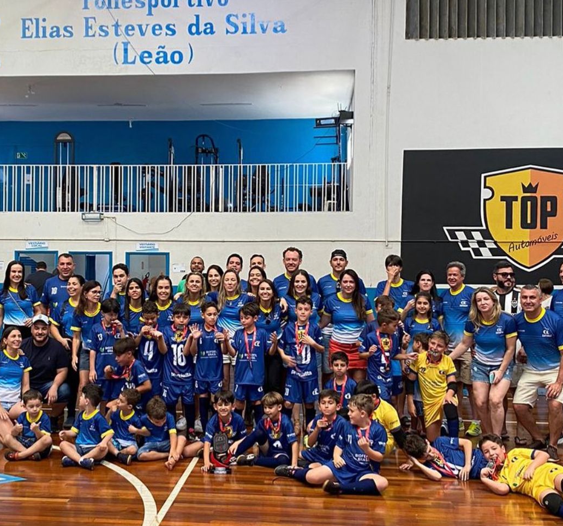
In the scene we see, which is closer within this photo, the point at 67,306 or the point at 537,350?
the point at 537,350

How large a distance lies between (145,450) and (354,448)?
1.96m

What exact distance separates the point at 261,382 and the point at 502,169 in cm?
737

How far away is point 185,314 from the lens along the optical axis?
21.7ft

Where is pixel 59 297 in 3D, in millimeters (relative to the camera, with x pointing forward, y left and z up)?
(7754, 2631, -413)

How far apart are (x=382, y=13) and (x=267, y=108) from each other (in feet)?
13.1

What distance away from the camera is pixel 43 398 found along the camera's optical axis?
703 cm

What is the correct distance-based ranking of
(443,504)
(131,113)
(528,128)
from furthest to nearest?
(131,113), (528,128), (443,504)

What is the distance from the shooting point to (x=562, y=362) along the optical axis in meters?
6.01

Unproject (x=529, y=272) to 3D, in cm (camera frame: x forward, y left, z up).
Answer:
(1186, -443, -18)

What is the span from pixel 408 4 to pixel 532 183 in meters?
3.94

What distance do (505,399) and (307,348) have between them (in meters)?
2.06

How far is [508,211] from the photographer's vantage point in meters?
11.9

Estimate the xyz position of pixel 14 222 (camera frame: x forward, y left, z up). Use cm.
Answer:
(1294, 528, 80)

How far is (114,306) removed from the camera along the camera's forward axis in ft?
21.9

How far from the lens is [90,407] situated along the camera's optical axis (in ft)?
19.8

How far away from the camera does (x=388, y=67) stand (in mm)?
11963

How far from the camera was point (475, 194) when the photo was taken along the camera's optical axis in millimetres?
12029

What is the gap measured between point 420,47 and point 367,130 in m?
1.74

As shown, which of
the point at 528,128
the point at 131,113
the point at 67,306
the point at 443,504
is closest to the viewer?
the point at 443,504

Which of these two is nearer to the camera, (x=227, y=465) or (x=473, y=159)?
(x=227, y=465)

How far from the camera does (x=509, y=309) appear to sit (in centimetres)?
1140
